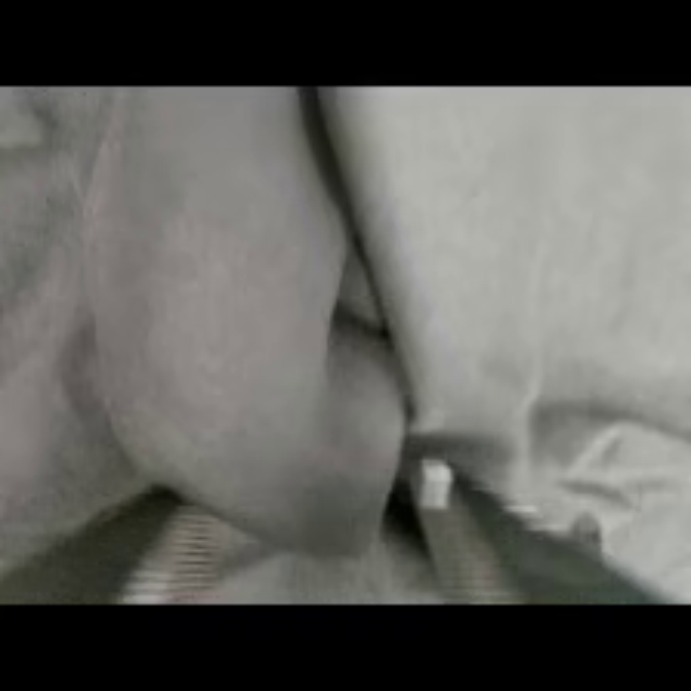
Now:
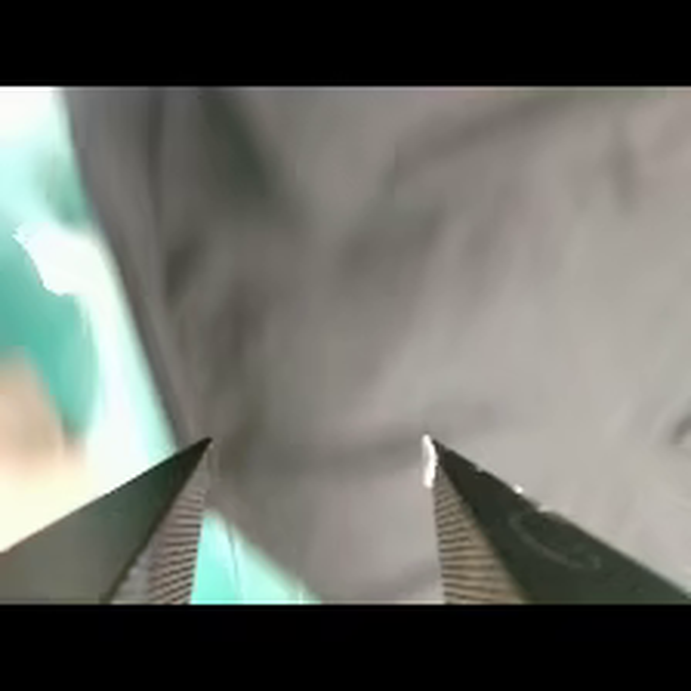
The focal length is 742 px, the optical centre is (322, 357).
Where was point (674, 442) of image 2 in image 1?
[596, 421]
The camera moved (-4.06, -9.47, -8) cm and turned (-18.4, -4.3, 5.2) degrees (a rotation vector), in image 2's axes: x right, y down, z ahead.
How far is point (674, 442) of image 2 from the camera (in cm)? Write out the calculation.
Same point in image 1: (596, 421)
Lens distortion: small
Corrected for the turn = (596, 421) rotated by (18.4, 4.3, -5.2) degrees = (665, 148)
Parallax in y = 148 - 442 = -294 px
Pixels from centre = 148 - 357 = -209 px
Depth = (focal length · move down - pixels from centre · move ahead) / parallax = (742 · (-9.47) - (-209) · (-8)) / (-294) = (-7026.74 - 1672) / (-294) = -8698.74 / (-294) = 29.6 cm
